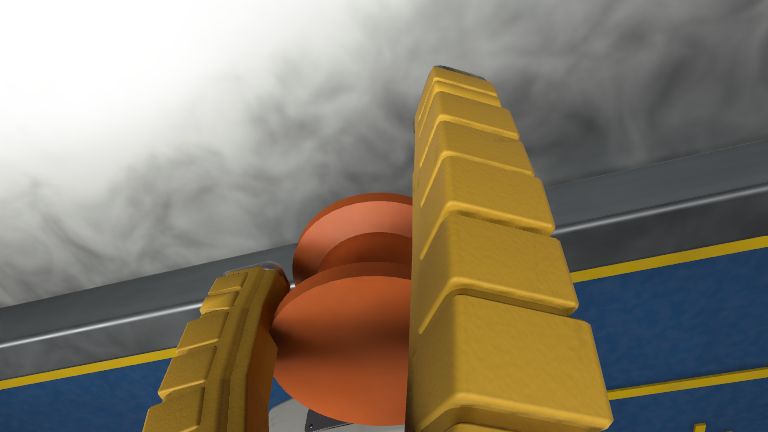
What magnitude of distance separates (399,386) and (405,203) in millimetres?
60

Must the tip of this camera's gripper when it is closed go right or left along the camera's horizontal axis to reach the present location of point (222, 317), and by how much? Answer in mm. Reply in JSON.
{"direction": "left", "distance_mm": 51}

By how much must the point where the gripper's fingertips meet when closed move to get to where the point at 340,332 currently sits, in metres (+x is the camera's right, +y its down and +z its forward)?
(-0.017, 0.021, -0.017)

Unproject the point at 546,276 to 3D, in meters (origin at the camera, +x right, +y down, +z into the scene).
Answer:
(0.021, 0.008, 0.054)

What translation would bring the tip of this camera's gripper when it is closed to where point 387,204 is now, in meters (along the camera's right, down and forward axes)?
(-0.003, -0.017, 0.004)

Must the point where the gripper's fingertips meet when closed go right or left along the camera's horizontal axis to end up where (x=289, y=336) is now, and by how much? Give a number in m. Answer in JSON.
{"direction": "left", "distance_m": 0.032}

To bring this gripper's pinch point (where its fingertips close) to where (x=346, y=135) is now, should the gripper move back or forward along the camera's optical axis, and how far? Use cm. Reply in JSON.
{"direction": "forward", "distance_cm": 15.0}

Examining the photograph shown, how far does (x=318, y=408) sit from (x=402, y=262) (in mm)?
58

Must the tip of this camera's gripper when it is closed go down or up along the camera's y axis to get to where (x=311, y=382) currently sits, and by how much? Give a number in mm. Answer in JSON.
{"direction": "down", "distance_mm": 40}

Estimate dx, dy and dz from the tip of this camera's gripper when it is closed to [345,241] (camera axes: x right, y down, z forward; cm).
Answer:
(-1.7, -0.4, 0.7)

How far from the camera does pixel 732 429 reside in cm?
185.6

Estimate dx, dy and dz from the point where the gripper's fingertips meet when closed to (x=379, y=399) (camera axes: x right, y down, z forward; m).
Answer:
(-0.006, 0.047, -0.001)

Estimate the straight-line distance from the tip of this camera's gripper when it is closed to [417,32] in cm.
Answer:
17.1

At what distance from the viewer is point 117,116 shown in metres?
0.287

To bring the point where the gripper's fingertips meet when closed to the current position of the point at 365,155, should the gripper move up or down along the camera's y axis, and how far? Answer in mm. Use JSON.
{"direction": "up", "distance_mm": 56}

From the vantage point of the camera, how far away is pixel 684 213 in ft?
0.836

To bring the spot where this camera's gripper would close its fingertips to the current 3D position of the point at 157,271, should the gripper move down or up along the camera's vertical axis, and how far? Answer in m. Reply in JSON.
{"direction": "down", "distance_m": 0.033}

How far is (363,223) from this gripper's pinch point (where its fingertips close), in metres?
0.016

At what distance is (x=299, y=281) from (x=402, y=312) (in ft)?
0.192

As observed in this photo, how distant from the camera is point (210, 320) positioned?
0.123m
